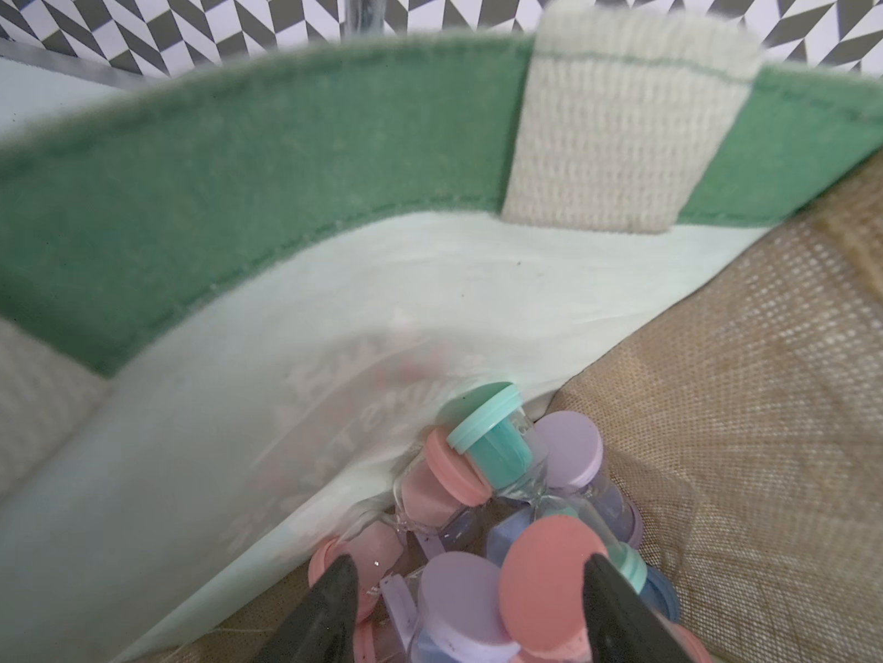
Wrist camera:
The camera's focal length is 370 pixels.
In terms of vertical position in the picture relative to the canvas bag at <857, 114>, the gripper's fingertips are further down.
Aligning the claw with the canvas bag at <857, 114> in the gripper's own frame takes 8 centimeters right and 9 centimeters up.
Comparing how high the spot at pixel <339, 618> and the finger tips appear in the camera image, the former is lower.
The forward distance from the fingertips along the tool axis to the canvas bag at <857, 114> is 2 centimeters.
